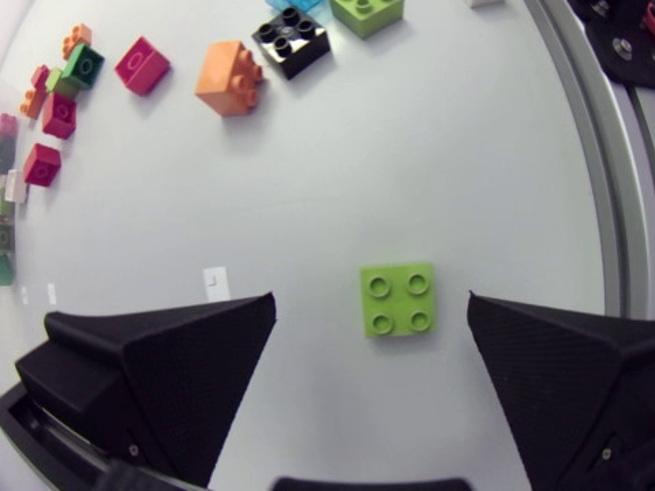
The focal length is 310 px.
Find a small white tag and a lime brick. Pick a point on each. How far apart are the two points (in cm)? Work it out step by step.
Small white tag: at (214, 284), depth ≈ 15.0 cm
Lime brick: at (397, 300), depth ≈ 12.8 cm
Difference across the image ≈ 9.6 cm
Depth difference = 15.0 − 12.8 = 2.2 cm
Total distance = √(difference across the image² + depth difference²) = √(9.6² + 2.2²) = 9.8 cm
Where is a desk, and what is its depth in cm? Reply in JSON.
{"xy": [494, 162], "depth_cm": 15.0}
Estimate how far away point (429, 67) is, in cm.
15.5
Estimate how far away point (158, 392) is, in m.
0.04
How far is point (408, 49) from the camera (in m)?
0.16
